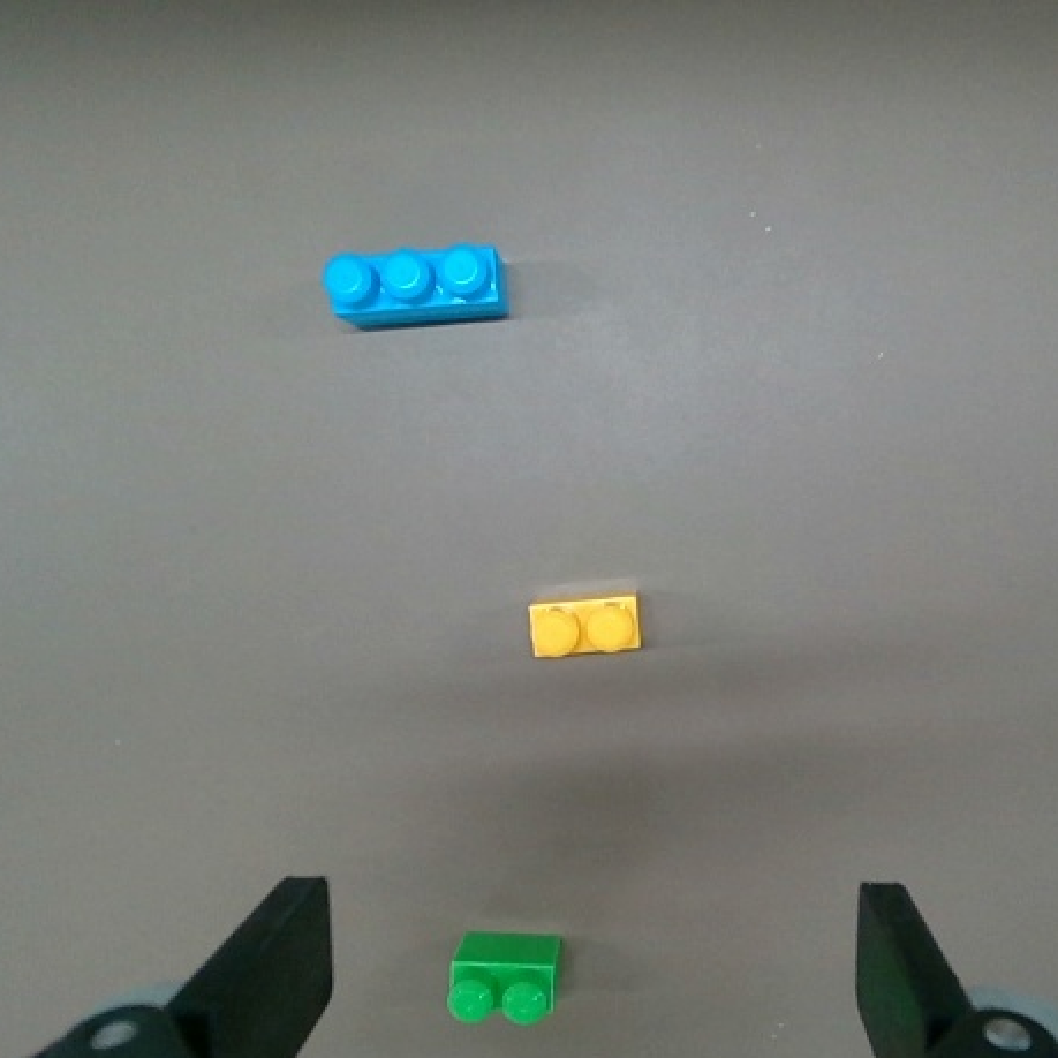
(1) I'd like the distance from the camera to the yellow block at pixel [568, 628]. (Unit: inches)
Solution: It's 20.1 in away.
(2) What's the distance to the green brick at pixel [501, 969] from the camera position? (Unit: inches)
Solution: 21.1 in, roughly.
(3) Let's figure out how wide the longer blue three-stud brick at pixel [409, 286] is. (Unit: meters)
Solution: Looks like 0.041 m.
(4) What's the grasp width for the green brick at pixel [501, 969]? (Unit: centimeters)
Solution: Maybe 6.2 cm.
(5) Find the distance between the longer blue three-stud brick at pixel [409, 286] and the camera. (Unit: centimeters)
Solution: Close to 48.8 cm.
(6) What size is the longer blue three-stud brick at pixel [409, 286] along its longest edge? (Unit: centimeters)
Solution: 9.5 cm.
